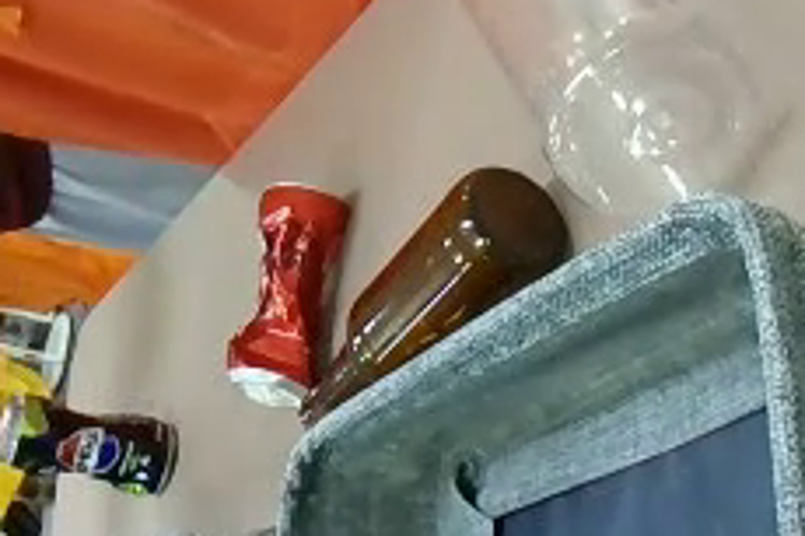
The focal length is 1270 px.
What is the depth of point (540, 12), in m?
0.570
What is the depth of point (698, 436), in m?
0.424
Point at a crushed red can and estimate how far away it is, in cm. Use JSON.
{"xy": [302, 222], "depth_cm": 72.9}
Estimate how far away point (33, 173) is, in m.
2.299
